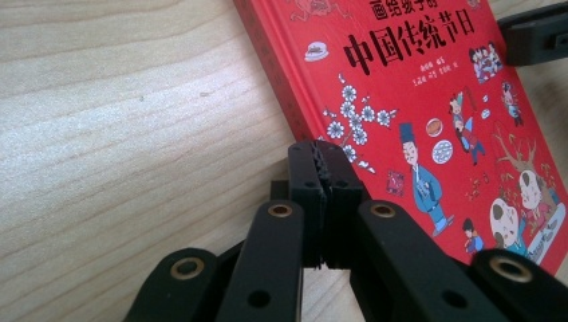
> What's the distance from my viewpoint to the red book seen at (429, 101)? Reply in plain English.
The scene depth at the red book seen at (429, 101) is 13.6 cm.
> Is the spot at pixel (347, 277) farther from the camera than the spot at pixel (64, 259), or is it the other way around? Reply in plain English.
For the spot at pixel (347, 277) versus the spot at pixel (64, 259), the deeper object is the spot at pixel (347, 277).
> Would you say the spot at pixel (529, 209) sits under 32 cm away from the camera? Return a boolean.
true
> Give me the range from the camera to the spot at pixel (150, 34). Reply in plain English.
The spot at pixel (150, 34) lies at roughly 9.4 cm from the camera.
